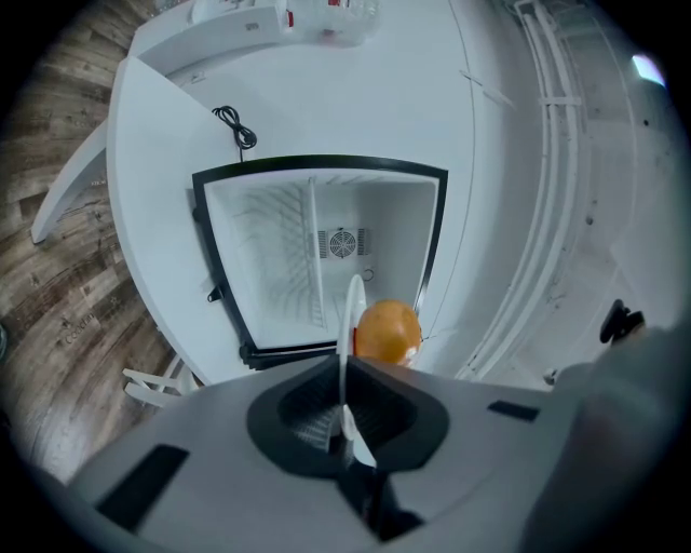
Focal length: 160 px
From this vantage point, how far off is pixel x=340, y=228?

19.4 inches

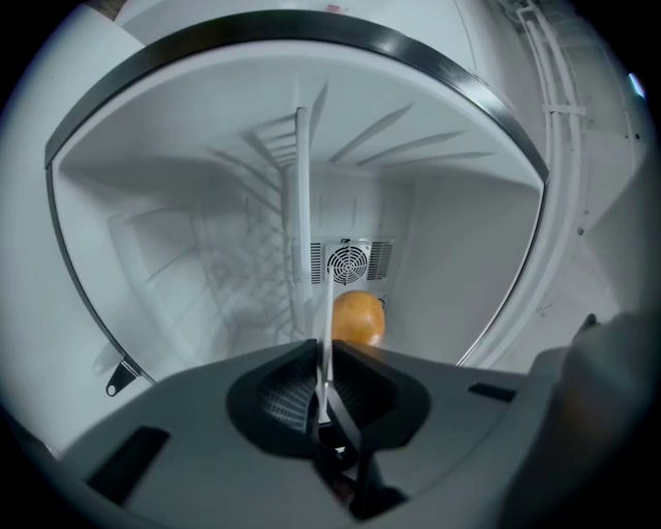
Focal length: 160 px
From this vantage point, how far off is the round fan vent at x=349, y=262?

12.1 inches

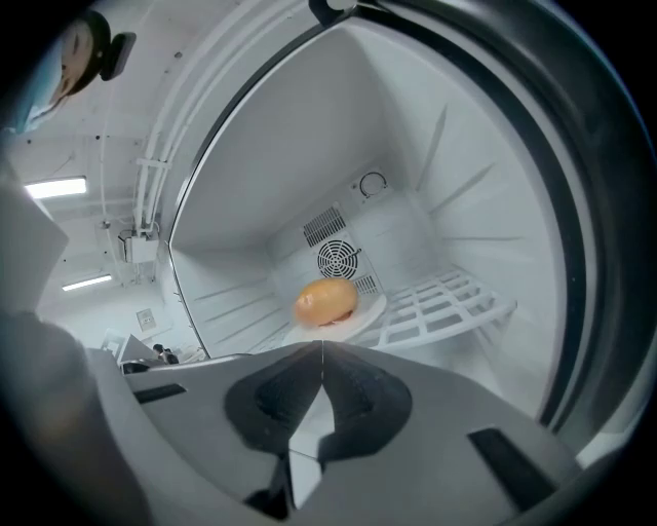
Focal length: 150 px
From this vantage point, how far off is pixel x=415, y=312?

5.6 inches

